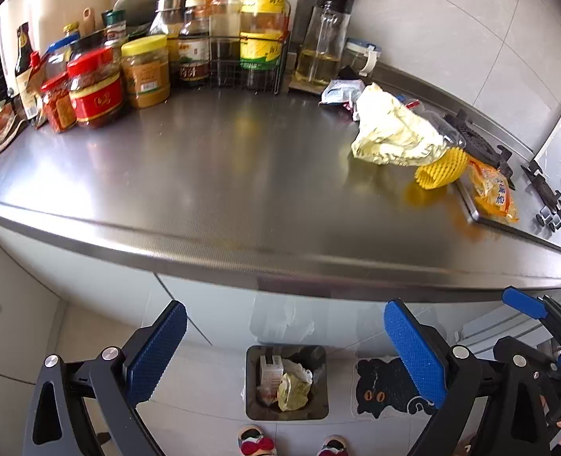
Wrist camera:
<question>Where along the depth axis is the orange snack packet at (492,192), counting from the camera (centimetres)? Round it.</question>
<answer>23 centimetres.</answer>
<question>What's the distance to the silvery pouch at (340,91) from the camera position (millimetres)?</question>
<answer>332 millimetres.</answer>
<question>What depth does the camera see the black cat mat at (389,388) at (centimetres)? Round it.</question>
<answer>79 centimetres.</answer>
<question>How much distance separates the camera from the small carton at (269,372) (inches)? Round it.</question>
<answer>22 inches.</answer>
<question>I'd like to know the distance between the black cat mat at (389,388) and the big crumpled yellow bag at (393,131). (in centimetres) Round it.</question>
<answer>101 centimetres.</answer>
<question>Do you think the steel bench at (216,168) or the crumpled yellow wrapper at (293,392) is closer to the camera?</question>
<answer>The steel bench.</answer>
